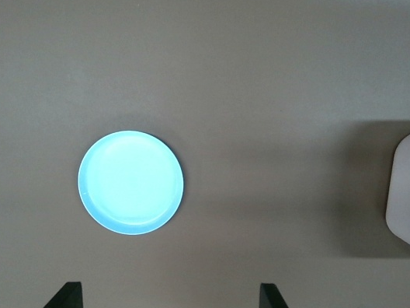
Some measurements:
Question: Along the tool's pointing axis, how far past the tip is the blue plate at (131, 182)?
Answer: 38.3 cm

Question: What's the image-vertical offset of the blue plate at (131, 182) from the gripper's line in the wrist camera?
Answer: Up 3.5 cm

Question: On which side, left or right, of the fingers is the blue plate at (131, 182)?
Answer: Left

